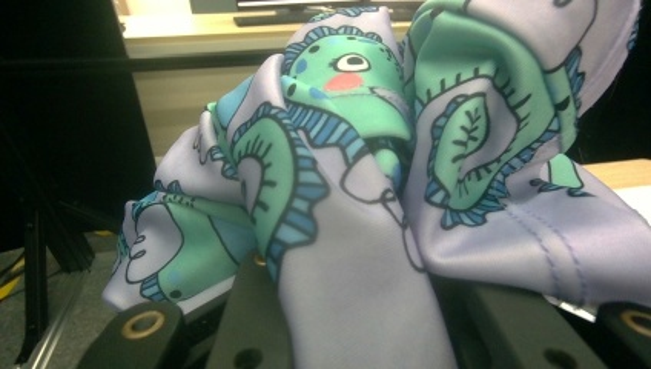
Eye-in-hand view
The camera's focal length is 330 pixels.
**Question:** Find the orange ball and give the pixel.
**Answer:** Not visible

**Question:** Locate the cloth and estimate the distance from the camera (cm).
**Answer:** column 369, row 191, 6.8 centimeters

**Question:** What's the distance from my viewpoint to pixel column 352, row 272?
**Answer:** 6.4 centimeters

